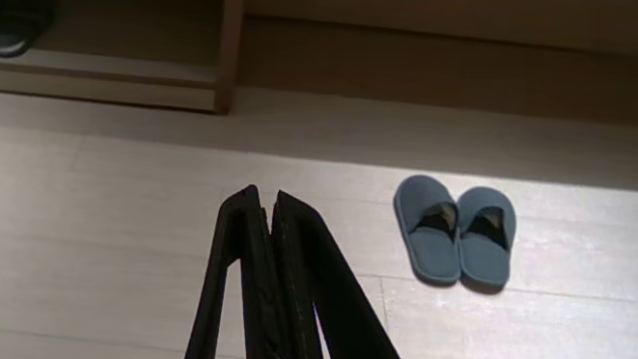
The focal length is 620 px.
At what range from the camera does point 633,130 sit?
1598mm

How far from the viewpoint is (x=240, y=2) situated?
1.24 m

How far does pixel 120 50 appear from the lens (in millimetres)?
1385

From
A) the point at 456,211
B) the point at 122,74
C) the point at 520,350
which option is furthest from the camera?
the point at 122,74

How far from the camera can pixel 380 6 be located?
180.5cm

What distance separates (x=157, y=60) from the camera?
137.9 cm

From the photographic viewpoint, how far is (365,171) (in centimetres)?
130.4

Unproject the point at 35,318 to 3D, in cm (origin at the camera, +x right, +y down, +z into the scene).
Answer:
(-41.8, 20.4, 86.0)

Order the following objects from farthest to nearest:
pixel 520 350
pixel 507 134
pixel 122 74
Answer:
pixel 507 134
pixel 122 74
pixel 520 350

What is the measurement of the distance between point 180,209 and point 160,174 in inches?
4.38

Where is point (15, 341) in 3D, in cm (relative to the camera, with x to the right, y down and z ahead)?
(-43.0, 22.9, 82.3)

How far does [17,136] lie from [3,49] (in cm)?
22.1

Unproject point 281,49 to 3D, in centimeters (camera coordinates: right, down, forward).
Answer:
(-10.4, -33.5, 166.1)

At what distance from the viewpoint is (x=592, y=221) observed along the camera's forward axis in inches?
51.03

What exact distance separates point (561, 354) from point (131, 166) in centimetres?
81.1

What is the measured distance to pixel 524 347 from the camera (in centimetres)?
100.3

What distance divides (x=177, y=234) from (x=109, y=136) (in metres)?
0.32

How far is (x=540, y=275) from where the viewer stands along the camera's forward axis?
45.16 inches

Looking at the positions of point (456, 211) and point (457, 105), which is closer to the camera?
point (456, 211)

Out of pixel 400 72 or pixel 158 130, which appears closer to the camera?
pixel 158 130

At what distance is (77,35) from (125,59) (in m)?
0.15

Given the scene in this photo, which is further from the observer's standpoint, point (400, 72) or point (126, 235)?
point (400, 72)

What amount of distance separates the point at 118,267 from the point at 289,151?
1.556 ft
